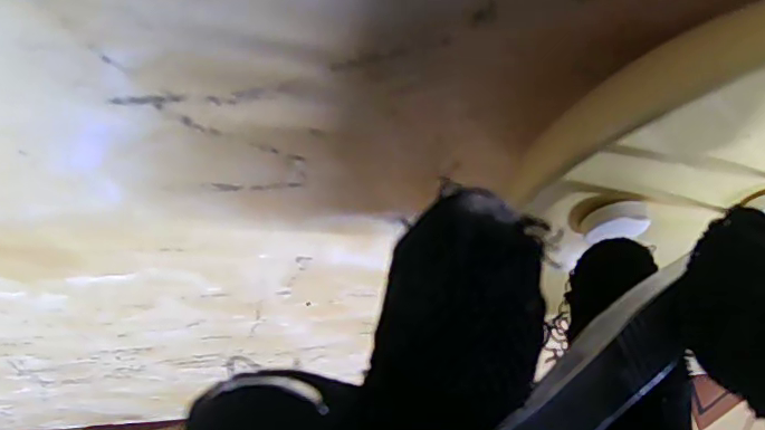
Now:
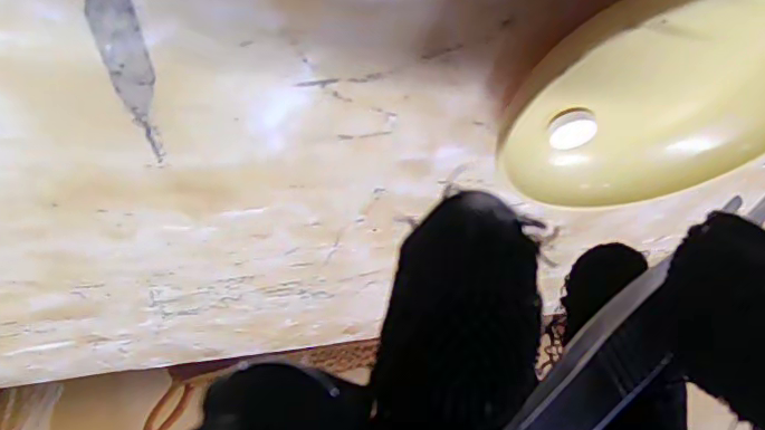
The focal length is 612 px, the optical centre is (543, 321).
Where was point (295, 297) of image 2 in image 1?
[221, 369]
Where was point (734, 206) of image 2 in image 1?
out of view
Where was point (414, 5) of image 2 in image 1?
out of view
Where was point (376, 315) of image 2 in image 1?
hidden
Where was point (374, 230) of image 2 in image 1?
[308, 304]
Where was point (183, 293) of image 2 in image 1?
[59, 362]
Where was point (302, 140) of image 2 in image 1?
[154, 188]
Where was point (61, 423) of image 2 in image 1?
out of view
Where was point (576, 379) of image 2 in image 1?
on the gripper
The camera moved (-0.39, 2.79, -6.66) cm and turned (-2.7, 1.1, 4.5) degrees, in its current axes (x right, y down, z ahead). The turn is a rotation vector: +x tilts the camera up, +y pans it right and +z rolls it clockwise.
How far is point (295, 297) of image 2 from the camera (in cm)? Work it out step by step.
In image 1: (221, 369)
Lens distortion: small
Corrected for the turn = (221, 369) rotated by (2.7, -1.1, -4.5) degrees = (211, 366)
Shift in x = 211 − 295 = -84 px
Pixels from centre = 211 − 543 = -332 px
Depth = (focal length × move right − pixels from centre × move ahead) ÷ shift = (612 × (-0.39) − (-332) × (-6.66)) ÷ (-84) = (-238.68 − 2211.12) ÷ (-84) = -2449.8 ÷ (-84) = 29.2 cm
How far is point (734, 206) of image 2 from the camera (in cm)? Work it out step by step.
In image 1: out of view, so can't triangulate
Depth ≈ 29.7 cm
